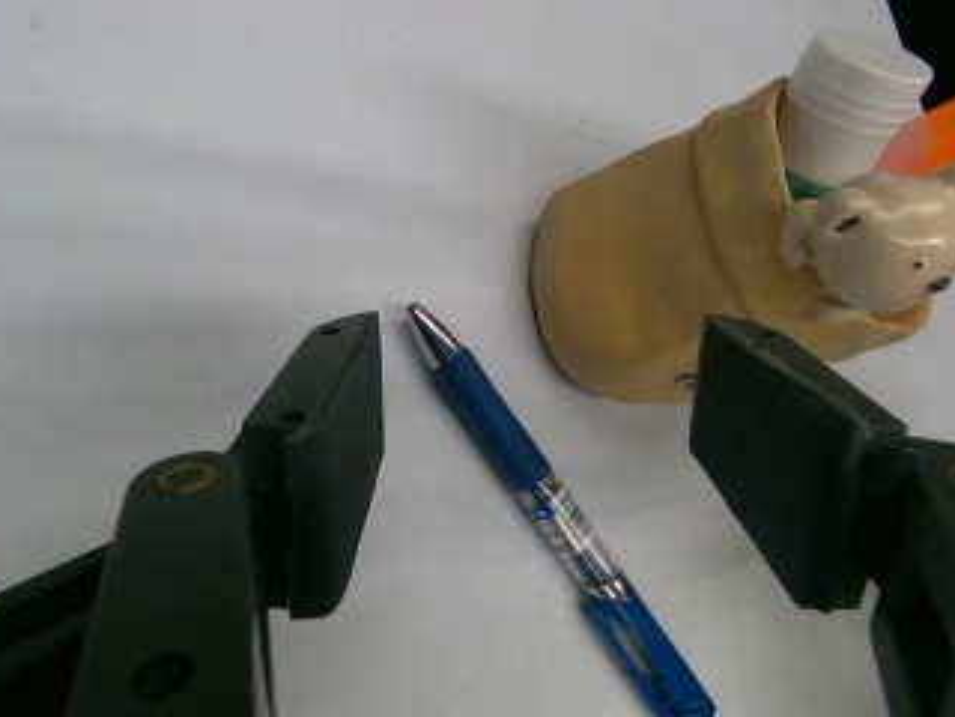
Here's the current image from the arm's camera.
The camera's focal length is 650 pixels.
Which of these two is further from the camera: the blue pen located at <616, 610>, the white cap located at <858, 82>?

the blue pen

